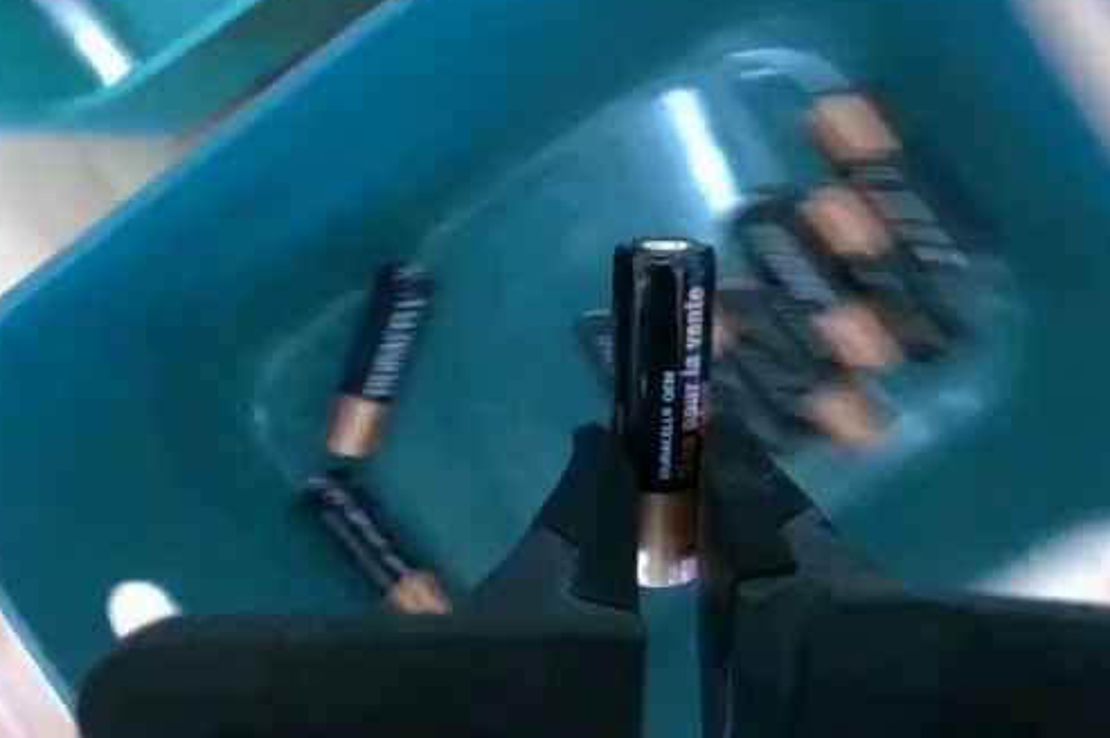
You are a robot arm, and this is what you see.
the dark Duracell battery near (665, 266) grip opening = 1 cm
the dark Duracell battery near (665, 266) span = 4 cm
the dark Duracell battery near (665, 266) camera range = 9 cm
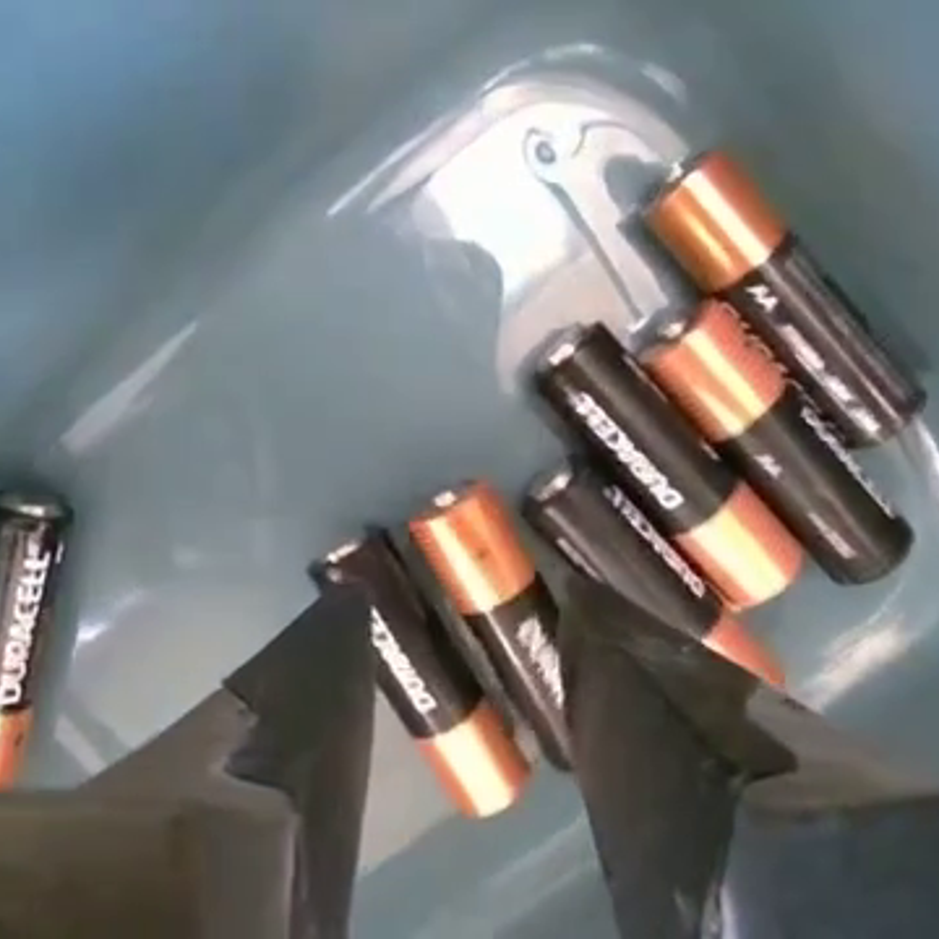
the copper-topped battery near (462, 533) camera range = 12 cm
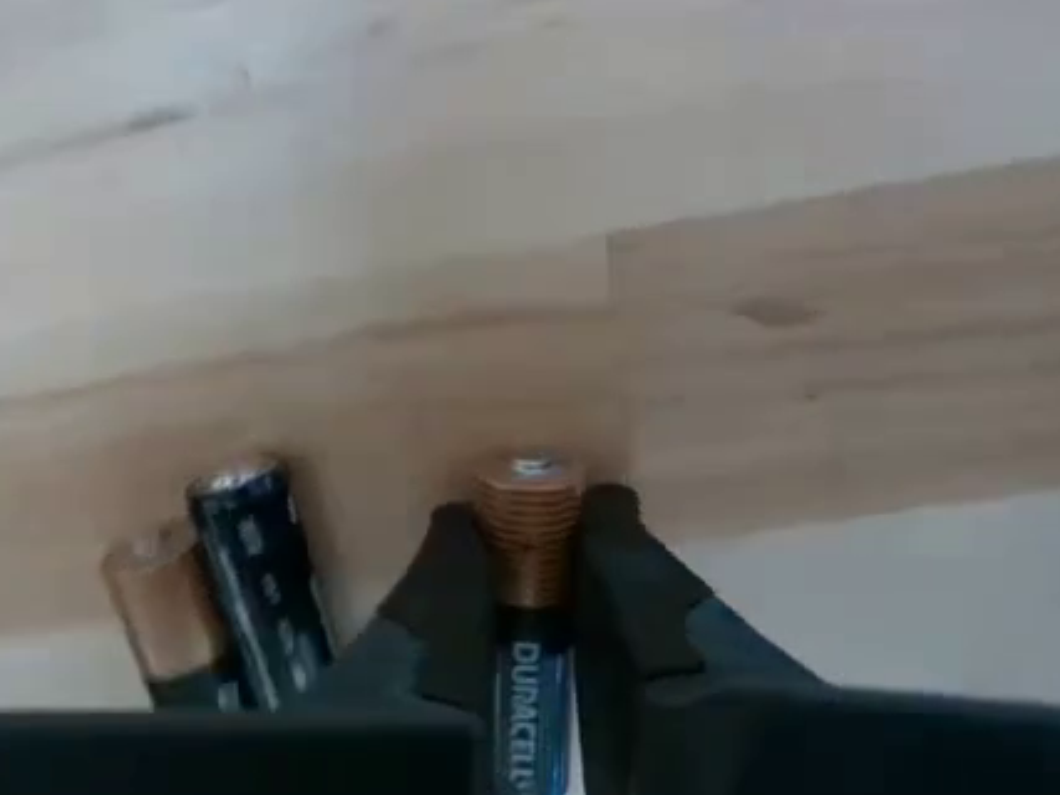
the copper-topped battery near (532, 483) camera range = 9 cm
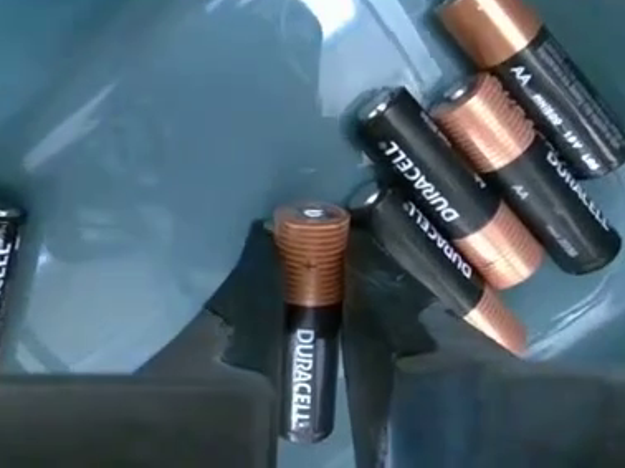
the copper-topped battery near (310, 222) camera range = 10 cm
